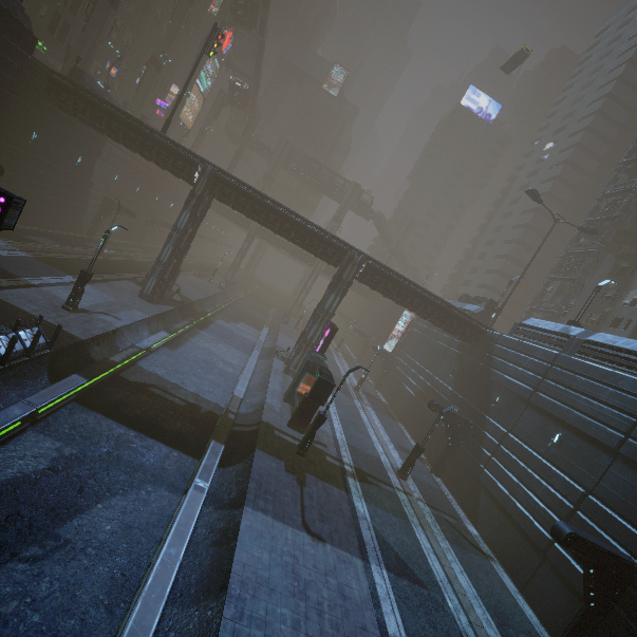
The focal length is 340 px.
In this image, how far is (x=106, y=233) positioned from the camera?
1834cm

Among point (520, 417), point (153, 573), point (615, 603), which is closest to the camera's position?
point (153, 573)

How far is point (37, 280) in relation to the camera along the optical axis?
20236 mm

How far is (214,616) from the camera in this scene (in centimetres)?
855

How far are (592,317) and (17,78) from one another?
55217 millimetres

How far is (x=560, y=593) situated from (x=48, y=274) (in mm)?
33153

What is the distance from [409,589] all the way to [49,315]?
20.7 m

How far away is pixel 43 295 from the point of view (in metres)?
18.9

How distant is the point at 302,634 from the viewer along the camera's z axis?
357 inches

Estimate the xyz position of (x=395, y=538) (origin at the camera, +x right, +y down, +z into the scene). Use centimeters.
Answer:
(347, 996, 1548)

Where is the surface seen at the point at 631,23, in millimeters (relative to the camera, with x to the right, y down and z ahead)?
(55137, -52074, 60532)

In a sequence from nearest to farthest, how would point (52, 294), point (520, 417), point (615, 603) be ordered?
1. point (615, 603)
2. point (52, 294)
3. point (520, 417)

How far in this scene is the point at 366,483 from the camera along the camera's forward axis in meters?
18.8

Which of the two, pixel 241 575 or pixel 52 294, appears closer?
pixel 241 575

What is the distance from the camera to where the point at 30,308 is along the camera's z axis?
1676 centimetres

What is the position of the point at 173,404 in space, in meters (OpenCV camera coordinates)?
(-7.75, 4.56, 17.90)

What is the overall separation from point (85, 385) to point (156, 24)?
185 feet

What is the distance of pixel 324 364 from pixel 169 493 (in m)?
13.2

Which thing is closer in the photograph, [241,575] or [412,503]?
[241,575]

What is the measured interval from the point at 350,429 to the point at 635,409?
52.3 feet

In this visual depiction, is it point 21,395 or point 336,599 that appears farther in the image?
point 21,395

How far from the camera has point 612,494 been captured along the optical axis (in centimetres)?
1558

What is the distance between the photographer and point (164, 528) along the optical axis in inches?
432
